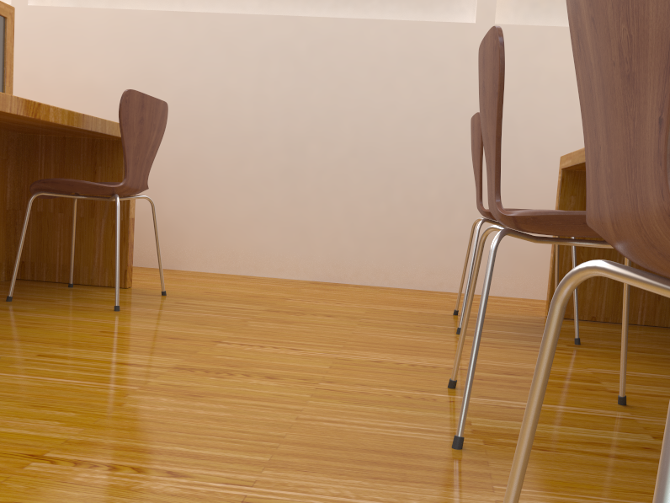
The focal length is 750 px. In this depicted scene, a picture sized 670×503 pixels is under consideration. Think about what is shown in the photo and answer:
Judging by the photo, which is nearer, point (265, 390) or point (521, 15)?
point (265, 390)

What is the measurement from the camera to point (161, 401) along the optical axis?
137 centimetres

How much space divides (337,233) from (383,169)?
0.36 metres

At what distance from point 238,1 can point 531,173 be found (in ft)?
5.40

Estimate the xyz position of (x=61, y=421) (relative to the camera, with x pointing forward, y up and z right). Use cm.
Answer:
(122, -28, -45)

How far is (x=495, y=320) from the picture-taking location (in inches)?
104

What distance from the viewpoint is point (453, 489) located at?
3.40 ft

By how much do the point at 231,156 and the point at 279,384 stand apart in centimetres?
214

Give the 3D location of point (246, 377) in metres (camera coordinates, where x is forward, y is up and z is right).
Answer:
(1.59, -0.27, -0.19)

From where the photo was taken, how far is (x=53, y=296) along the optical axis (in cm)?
254

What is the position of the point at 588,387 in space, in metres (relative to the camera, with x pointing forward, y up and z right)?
(1.71, -0.31, 0.59)

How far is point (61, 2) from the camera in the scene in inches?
150

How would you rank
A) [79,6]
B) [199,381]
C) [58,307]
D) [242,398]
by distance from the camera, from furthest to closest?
[79,6]
[58,307]
[199,381]
[242,398]

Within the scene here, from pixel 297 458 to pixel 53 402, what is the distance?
492 mm

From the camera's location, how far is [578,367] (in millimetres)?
1927

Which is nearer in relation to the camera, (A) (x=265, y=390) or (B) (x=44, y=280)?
(A) (x=265, y=390)

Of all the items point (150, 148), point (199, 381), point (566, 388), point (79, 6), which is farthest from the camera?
point (79, 6)

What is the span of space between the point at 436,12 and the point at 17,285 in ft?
7.33

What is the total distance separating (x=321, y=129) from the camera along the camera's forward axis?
3.46 metres

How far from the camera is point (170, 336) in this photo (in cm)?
198

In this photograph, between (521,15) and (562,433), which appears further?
(521,15)

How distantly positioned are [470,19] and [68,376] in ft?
8.93

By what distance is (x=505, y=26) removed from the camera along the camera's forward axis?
333 centimetres
